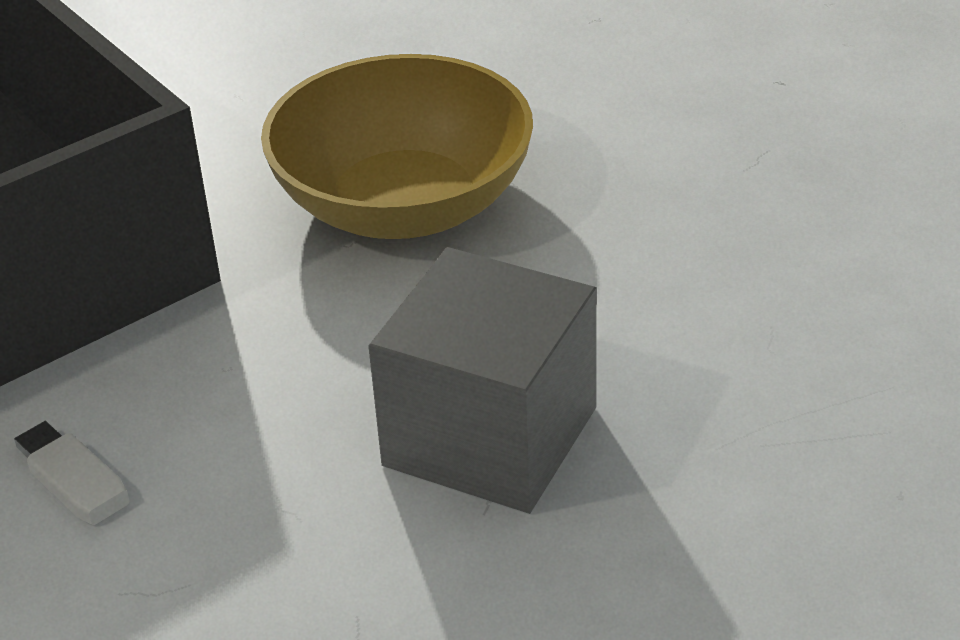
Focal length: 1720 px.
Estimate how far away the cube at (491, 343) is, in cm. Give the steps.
True size ≈ 7.3 cm
Edges: (446, 486), (517, 266)
Size in the image = √((517 − 446)² + (486 − 266)²) = 231 px
Distance = focal length × true size / size in the image = 1720 × 7.3 / 231 = 54.4 cm
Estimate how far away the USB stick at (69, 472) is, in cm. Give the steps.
True size ≈ 1.8 cm
Edges: (51, 492), (90, 451)
Size in the image = √((90 − 51)² + (492 − 451)²) = 57 px
Distance = focal length × true size / size in the image = 1720 × 1.8 / 57 = 54.3 cm
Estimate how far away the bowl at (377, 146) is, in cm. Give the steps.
True size ≈ 9.7 cm
Edges: (262, 146), (528, 146)
Size in the image = 528 − 262 = 266 px
Distance = focal length × true size / size in the image = 1720 × 9.7 / 266 = 62.7 cm
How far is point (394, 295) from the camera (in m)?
0.61
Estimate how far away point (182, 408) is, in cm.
57.3
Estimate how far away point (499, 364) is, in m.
0.51
